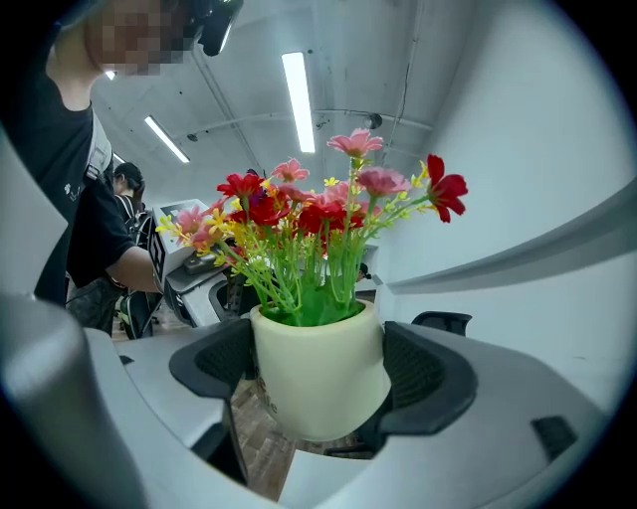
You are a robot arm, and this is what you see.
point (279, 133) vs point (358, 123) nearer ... Point (358, 123).
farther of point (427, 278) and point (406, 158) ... Point (406, 158).
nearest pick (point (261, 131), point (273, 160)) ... Point (261, 131).
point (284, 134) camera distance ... 2.15 m.
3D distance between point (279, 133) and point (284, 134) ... 0.09 m.
